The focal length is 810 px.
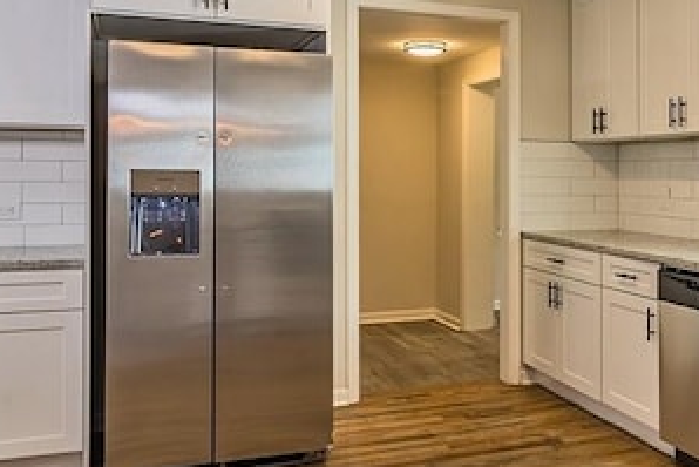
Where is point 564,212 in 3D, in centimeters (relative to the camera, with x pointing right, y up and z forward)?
(130, 13, 475)

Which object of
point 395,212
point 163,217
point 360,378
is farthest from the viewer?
point 395,212

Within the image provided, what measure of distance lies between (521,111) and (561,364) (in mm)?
1479

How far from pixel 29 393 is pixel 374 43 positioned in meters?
3.38

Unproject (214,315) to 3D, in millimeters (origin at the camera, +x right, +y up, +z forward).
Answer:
(-537, -327, 3461)

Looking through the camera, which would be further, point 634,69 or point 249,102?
point 634,69

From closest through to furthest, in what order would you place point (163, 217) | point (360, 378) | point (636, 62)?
point (163, 217), point (636, 62), point (360, 378)

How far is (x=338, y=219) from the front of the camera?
4317 mm

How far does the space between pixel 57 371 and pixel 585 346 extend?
2.42 m

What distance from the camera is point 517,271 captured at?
4.69m

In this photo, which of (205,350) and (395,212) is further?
(395,212)

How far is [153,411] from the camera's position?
3.45 m

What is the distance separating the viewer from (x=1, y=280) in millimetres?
3481

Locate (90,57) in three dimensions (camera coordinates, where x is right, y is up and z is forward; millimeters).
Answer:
(-1041, 726, 3415)

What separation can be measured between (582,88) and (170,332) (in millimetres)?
2698

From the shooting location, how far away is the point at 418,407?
172 inches

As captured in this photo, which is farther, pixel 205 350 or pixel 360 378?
pixel 360 378

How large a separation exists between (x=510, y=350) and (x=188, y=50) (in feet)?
8.51

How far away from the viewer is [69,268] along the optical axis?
3.52 metres

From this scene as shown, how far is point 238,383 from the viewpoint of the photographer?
352 centimetres

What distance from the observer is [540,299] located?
4.50 meters

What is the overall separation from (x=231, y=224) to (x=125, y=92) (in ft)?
2.19

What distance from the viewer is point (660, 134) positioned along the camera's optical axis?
12.8 feet
